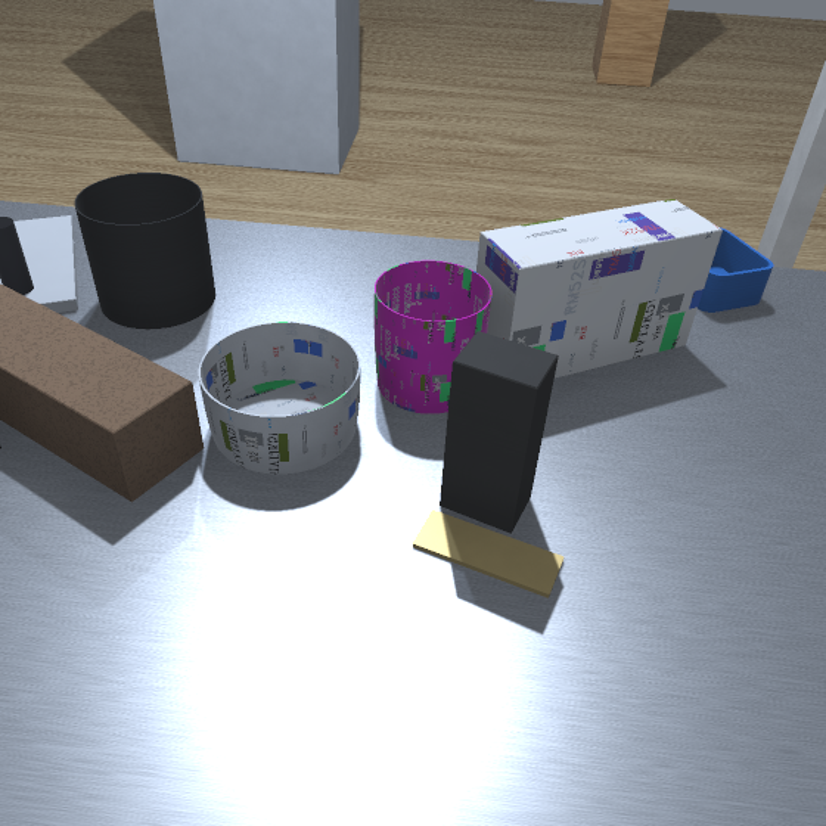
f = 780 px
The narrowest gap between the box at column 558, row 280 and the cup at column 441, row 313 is 7 millimetres.
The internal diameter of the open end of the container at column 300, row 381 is 110 millimetres.
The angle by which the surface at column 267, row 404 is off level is 0 deg.
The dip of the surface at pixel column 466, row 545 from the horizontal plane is 0 deg.
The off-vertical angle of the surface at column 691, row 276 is 0 deg.
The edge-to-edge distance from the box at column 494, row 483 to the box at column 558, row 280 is 102 millimetres.
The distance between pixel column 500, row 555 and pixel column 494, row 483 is 46 millimetres.
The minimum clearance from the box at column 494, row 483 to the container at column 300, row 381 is 82 millimetres.
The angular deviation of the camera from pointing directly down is 50 deg.
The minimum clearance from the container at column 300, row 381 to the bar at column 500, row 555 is 85 millimetres.
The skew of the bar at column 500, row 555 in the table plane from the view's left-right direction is 24 deg.
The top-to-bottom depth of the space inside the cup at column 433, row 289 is 81 millimetres.
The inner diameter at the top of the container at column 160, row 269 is 100 millimetres.
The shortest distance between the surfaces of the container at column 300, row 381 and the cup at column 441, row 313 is 23 millimetres.
